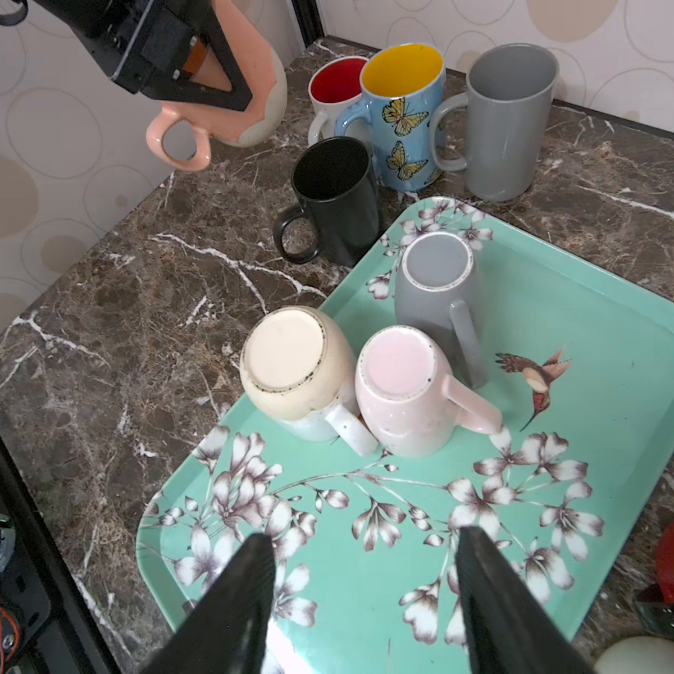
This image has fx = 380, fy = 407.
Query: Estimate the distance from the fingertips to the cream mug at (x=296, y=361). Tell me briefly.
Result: 19.2 centimetres in a straight line.
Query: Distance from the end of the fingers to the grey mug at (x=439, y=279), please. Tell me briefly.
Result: Around 20.6 centimetres, I'd say.
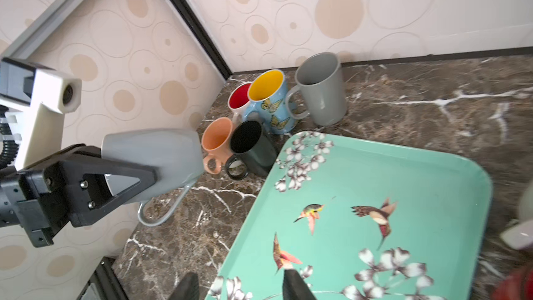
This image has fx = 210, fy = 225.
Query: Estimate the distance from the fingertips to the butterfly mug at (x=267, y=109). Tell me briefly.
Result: 38.1 centimetres in a straight line.
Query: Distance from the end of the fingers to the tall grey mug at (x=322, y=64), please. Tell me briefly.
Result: Around 41.9 centimetres, I'd say.
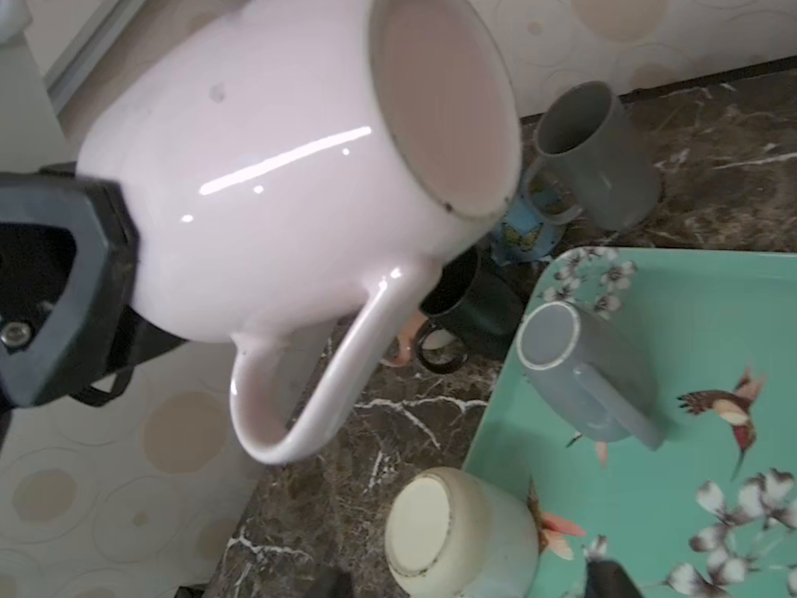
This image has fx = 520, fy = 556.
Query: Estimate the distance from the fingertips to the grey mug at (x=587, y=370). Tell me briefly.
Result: 27.4 centimetres in a straight line.
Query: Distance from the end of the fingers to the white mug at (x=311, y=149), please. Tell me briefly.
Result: Around 8.2 centimetres, I'd say.
